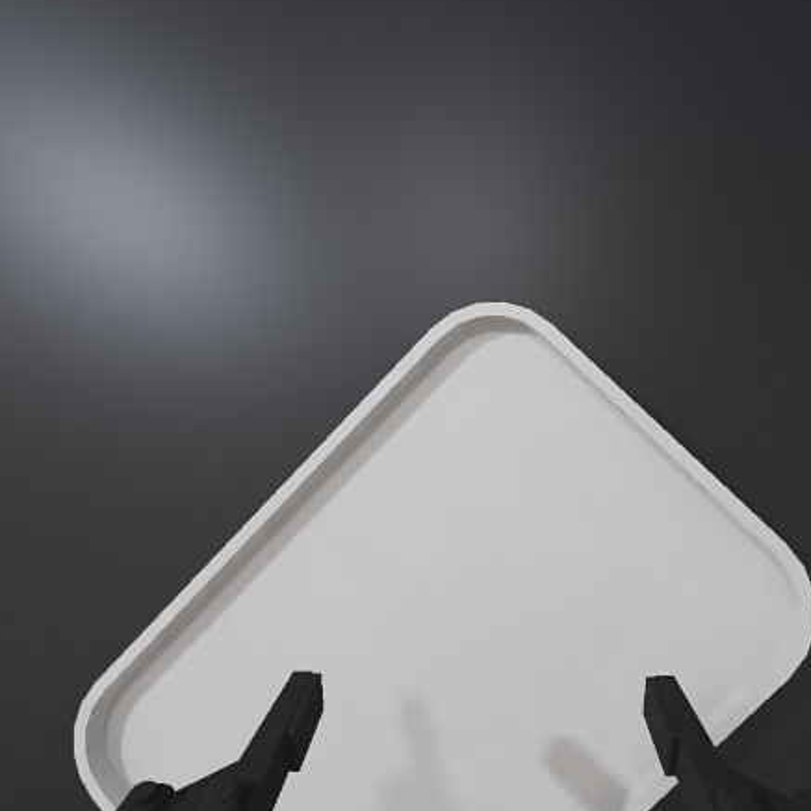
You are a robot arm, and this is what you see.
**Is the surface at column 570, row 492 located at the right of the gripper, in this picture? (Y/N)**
Y

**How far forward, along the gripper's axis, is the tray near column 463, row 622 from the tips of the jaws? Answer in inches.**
2.1 inches

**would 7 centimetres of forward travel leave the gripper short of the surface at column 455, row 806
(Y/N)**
N

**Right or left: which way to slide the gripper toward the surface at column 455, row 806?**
left

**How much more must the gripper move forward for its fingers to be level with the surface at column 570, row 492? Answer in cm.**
6.2 centimetres

